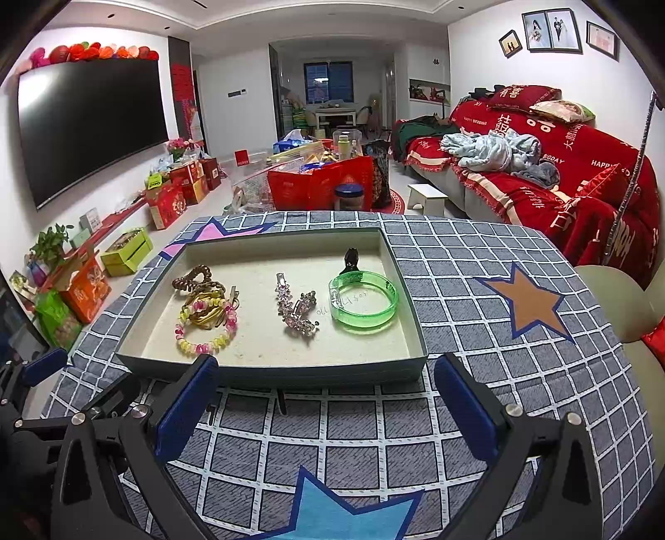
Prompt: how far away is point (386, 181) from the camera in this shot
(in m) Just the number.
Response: 0.924

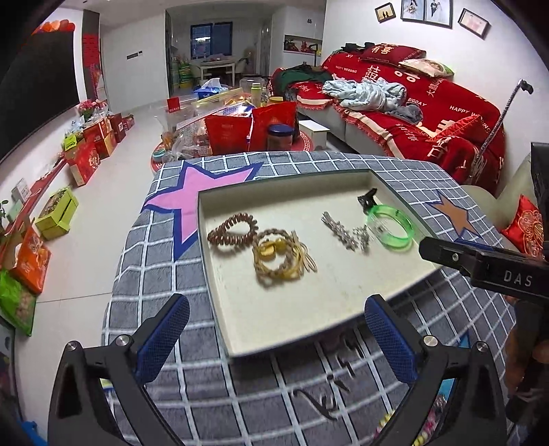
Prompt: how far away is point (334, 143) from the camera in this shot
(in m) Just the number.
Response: 1.757

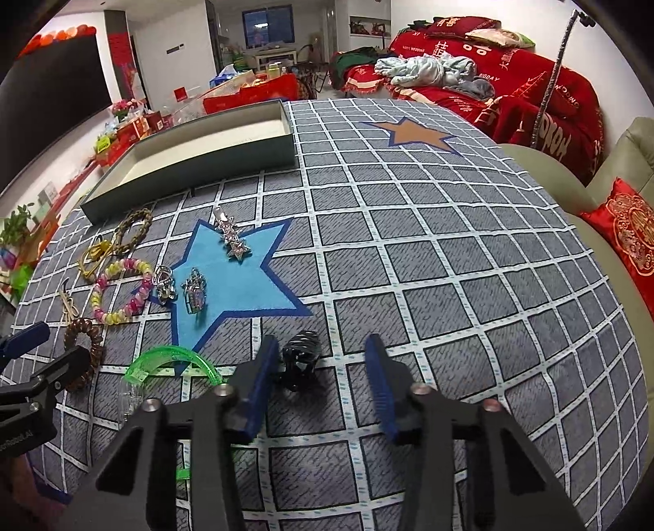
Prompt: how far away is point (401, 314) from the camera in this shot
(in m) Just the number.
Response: 0.139

